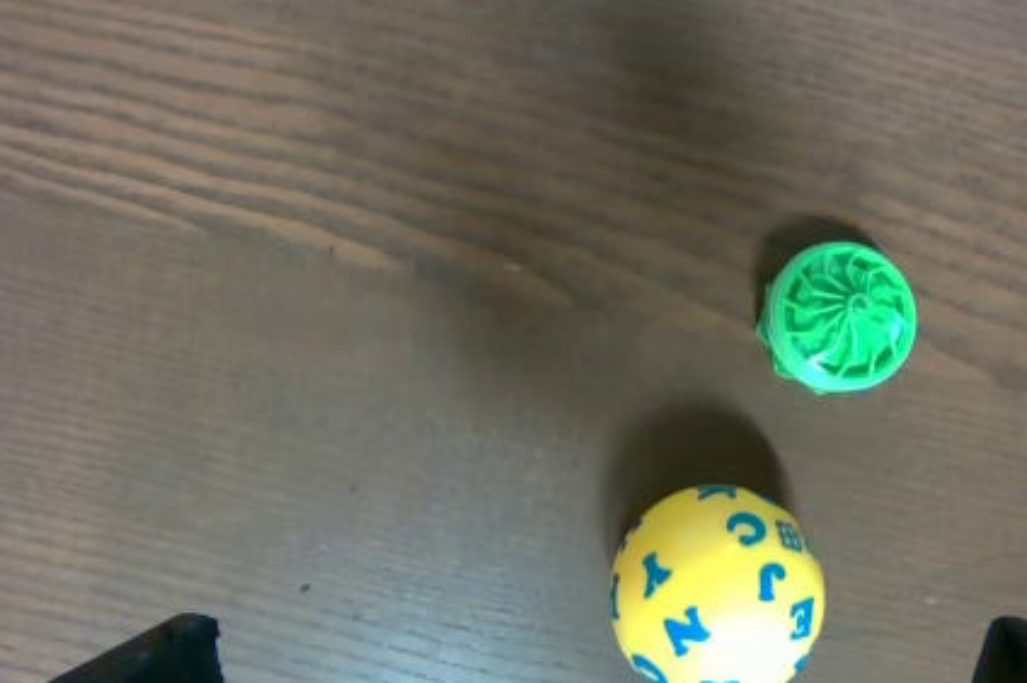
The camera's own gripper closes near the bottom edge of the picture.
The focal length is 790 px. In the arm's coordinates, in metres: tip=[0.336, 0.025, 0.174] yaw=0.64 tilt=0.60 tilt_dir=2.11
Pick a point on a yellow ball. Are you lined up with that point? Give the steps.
Yellow ball: at (718, 575)
Spot straight below the gripper: (544, 552)
Offset right in the image ~ 0.047 m
Offset up in the image ~ -0.002 m
Image right, in the arm's axes = (cos(yaw), sin(yaw)) = (cos(0.64), sin(0.64)) = (0.802, 0.597)
Image up, in the arm's axes = (-sin(yaw), cos(yaw)) = (-0.597, 0.802)
Move = offset right * image right + offset up * image up = 0.047 * (0.802, 0.597) + (-0.002) * (-0.597, 0.802) = (0.039, 0.026) m
Goal = tip + move = (0.336, 0.025) + (0.039, 0.026) = (0.375, 0.051) m
Distance to move = sqrt(0.039**2 + 0.026**2) = 0.047 m
Lined up (within 0.02 m)? 0.047 >= 0.02, so no
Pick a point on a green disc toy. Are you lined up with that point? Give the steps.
Green disc toy: at (836, 323)
Spot straight below the gripper: (544, 552)
Offset right in the image ~ 0.096 m
Offset up in the image ~ 0.078 m
Image right, in the arm's axes = (cos(yaw), sin(yaw)) = (cos(0.64), sin(0.64)) = (0.802, 0.597)
Image up, in the arm's axes = (-sin(yaw), cos(yaw)) = (-0.597, 0.802)
Move = offset right * image right + offset up * image up = 0.096 * (0.802, 0.597) + 0.078 * (-0.597, 0.802) = (0.030, 0.120) m
Goal = tip + move = (0.336, 0.025) + (0.030, 0.120) = (0.366, 0.145) m
Distance to move = sqrt(0.030**2 + 0.120**2) = 0.124 m
Lined up (within 0.02 m)? 0.124 >= 0.02, so no
